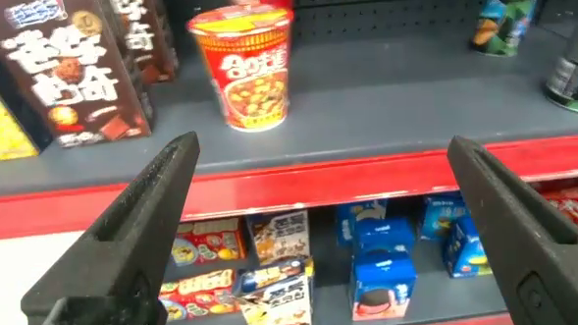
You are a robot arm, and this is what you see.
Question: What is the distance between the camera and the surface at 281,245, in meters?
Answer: Roughly 0.608 m.

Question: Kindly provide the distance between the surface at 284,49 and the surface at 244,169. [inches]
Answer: Roughly 4.5 in.

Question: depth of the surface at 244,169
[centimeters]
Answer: Roughly 30.2 cm.

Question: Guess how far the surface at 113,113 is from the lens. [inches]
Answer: Roughly 12.7 in.

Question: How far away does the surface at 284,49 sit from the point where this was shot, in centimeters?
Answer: Roughly 29.4 cm.

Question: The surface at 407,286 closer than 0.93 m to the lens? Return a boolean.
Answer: True

